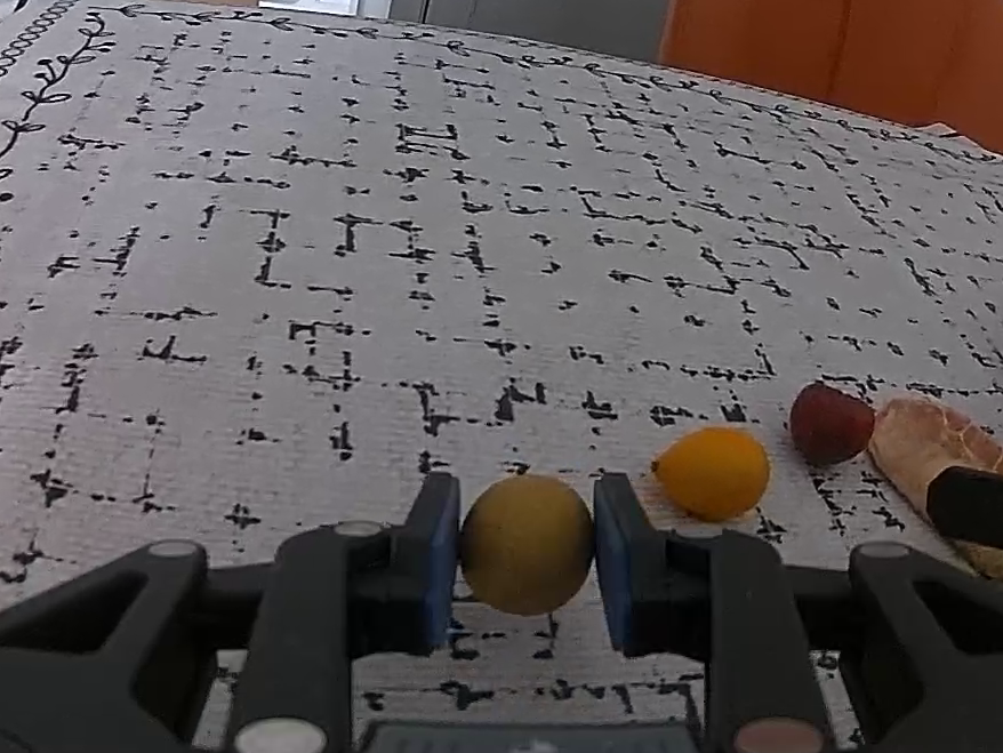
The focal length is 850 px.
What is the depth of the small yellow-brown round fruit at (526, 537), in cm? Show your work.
Actual span ≈ 2.3 cm
Edge pixels: (526, 475), (526, 615)
Span in the image = 615 − 475 = 140 px
Depth = focal length × actual span ÷ span in the image = 850 × 2.3 ÷ 140 = 14.0 cm
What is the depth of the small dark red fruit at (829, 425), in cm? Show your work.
Actual span ≈ 2.3 cm
Edge pixels: (812, 464), (844, 393)
Span in the image = √((844 − 812)² + (464 − 393)²) = 78 px
Depth = focal length × actual span ÷ span in the image = 850 × 2.3 ÷ 78 = 25.1 cm
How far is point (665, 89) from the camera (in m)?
0.474
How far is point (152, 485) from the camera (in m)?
0.174
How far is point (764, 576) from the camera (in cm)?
9.1
